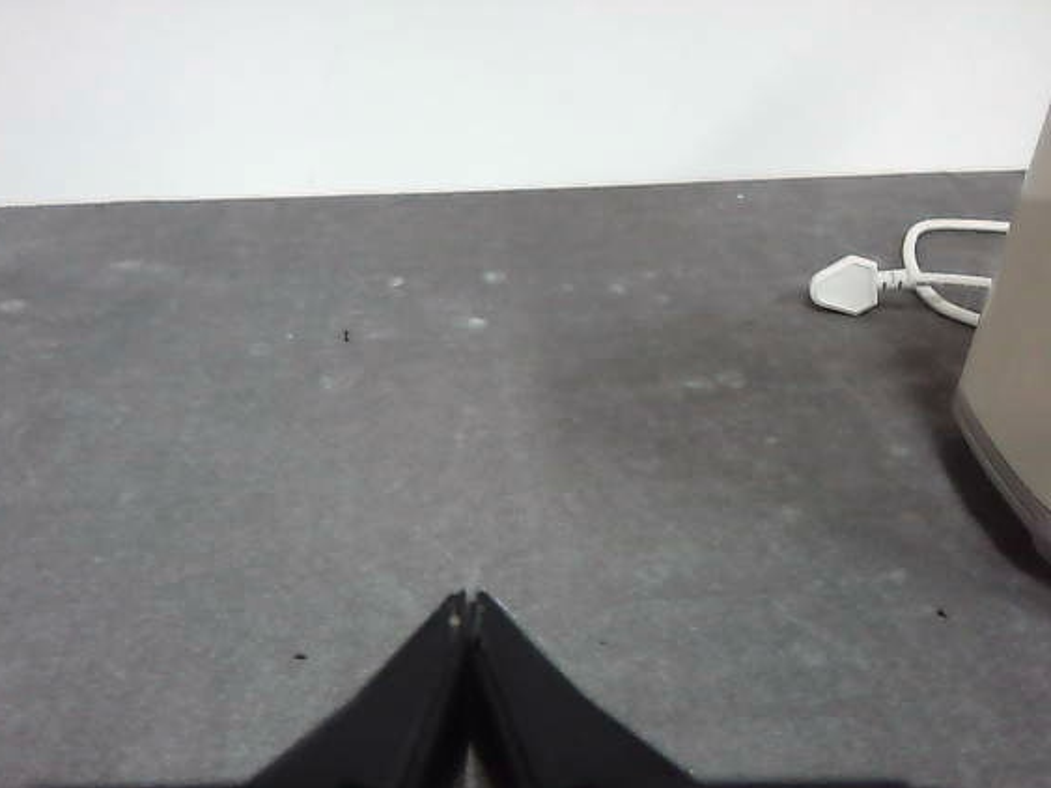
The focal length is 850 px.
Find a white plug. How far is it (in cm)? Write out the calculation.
Pixel: (846, 286)
Endpoints: (845, 256), (845, 314)
Size in pixels = 314 - 256 = 58 px
Real size ≈ 3.4 cm
Depth = focal length × real size / size in pixels = 850 × 3.4 / 58 = 49.8 cm
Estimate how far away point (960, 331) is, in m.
0.480
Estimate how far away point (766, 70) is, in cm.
69.3
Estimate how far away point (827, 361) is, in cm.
45.2
